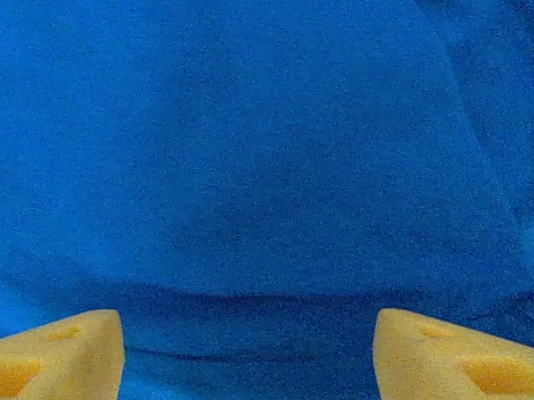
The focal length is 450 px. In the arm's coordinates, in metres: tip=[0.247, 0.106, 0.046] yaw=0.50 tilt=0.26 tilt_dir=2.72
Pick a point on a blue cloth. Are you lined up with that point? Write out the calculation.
Blue cloth: pixel (243, 120)
Going straight down, the gripper lands at: (265, 264)
Error right in the picture ≈ -0.006 m
Error up in the picture ≈ 0.040 m
Picture right, in the arm's axes = (cos(yaw), sin(yaw)) = (cos(0.50), sin(0.50)) = (0.878, 0.479)
Picture up, in the arm's axes = (-sin(yaw), cos(yaw)) = (-0.479, 0.878)
Move = error right · picture right + error up · picture up = -0.006 · (0.878, 0.479) + 0.040 · (-0.479, 0.878) = (-0.024, 0.032) m
New position = tip + move = (0.247, 0.106) + (-0.024, 0.032) = (0.223, 0.138) m
Distance to move = √((-0.024)² + 0.032²) = 0.040 m
Lined up (within 0.02 m)? 0.040 ≥ 0.02, so no
